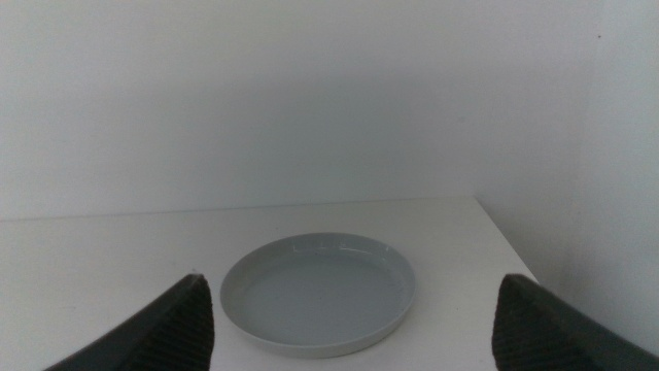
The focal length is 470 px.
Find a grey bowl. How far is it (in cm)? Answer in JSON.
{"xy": [320, 294], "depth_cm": 45.5}
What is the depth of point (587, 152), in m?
0.630
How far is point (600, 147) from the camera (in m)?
0.599
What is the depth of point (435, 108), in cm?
62.2
